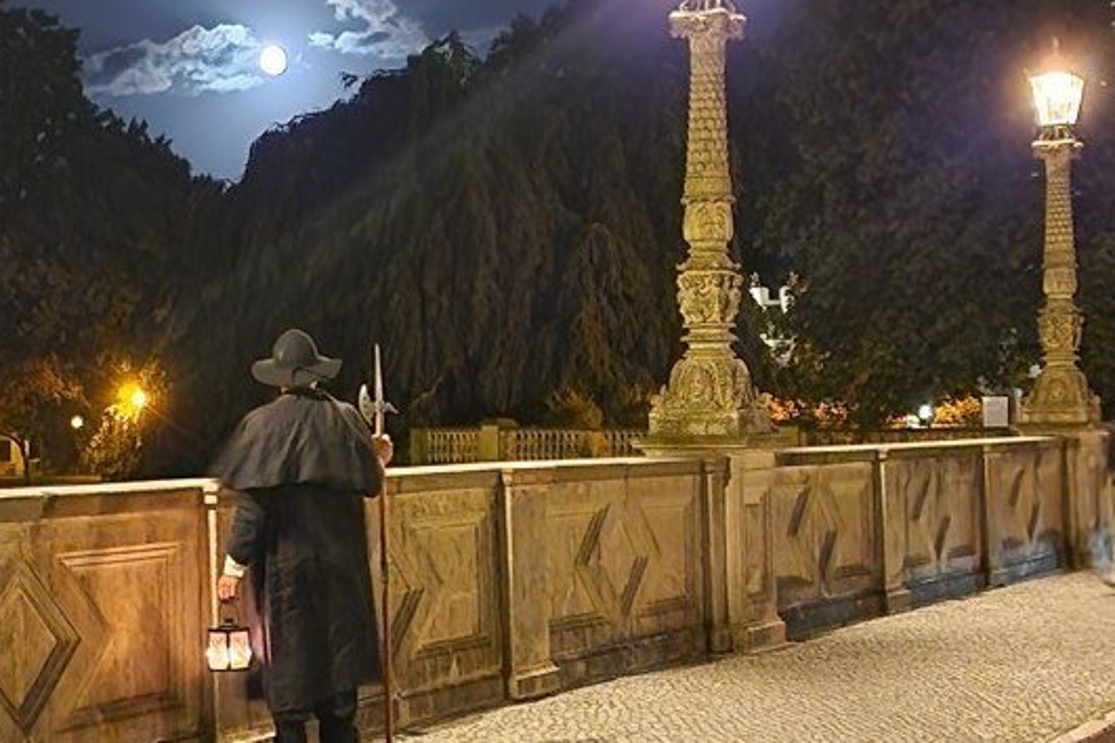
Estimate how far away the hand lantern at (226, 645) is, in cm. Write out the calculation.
Opposite edges: (229, 618), (229, 670)
Physical span ≈ 20.9 cm
Span in pixels = 670 - 618 = 52 px
Focal length ≈ 1680 px
Depth = focal length * physical span / span in pixels = 1680 * 20.9 / 52 = 675.2 cm
